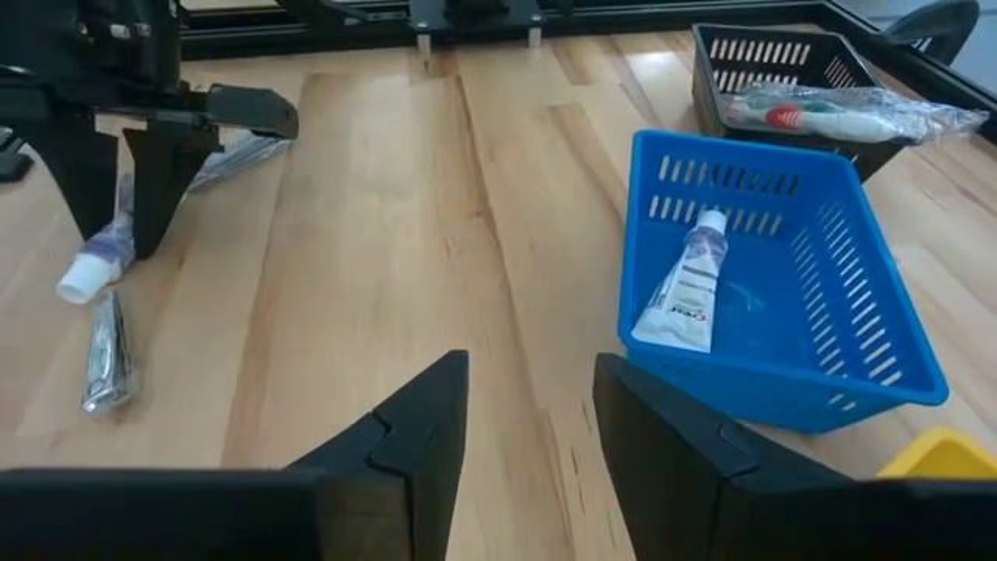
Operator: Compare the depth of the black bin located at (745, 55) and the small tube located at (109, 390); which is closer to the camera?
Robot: The small tube.
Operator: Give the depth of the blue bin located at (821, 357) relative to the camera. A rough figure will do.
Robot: 24 centimeters.
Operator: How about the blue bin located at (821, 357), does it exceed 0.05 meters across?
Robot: Yes.
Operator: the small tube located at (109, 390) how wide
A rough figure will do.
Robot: 2 centimeters.
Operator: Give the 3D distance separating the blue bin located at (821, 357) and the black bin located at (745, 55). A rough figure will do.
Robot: 28 centimeters.
